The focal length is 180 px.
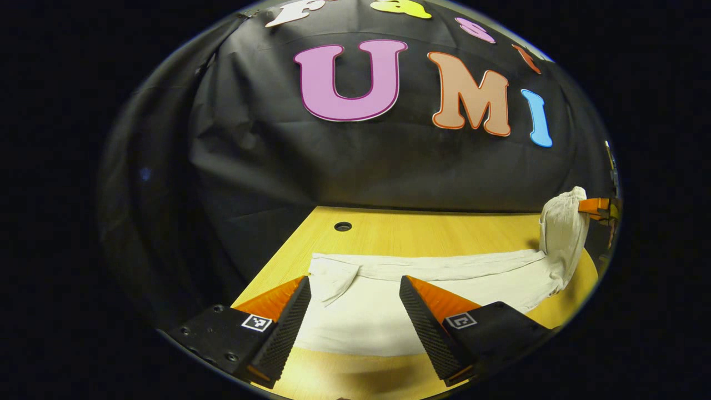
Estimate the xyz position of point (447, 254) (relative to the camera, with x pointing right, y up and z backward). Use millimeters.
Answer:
(213, -132, -357)

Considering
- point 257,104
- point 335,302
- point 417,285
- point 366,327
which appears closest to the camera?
point 417,285

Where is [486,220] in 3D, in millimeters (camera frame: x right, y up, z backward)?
(446, -66, -483)

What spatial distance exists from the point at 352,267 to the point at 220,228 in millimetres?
526

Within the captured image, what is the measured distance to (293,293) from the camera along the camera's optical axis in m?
0.106

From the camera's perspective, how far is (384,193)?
0.485m

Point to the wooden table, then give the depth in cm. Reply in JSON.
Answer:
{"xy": [422, 233], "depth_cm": 45.0}

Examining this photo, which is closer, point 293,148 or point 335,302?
point 335,302

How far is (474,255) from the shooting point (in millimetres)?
332

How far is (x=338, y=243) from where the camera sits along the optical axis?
0.421 meters

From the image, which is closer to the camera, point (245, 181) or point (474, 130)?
point (474, 130)

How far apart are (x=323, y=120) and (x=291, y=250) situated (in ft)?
1.184

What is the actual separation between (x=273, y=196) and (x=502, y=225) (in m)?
0.767

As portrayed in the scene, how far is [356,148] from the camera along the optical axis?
41.5 centimetres

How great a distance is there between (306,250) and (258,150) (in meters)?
0.332

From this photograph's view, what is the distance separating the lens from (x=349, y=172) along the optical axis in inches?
17.92

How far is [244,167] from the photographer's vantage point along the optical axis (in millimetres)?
446

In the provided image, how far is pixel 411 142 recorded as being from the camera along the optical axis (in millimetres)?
398
